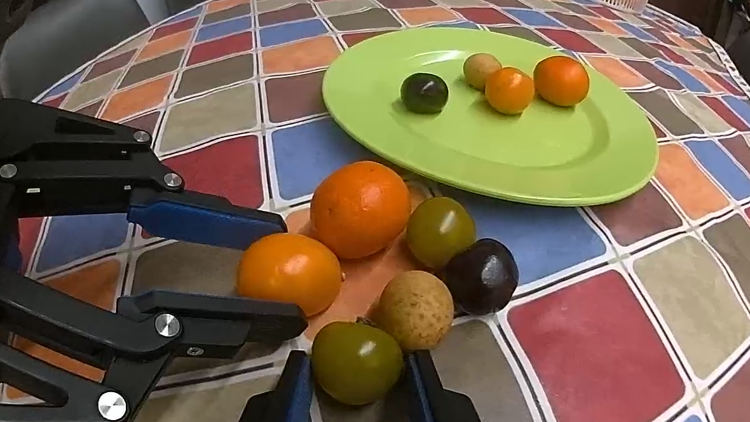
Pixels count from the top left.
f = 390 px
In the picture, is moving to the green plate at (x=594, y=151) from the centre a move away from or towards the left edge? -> away from
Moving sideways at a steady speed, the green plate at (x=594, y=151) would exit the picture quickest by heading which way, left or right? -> right
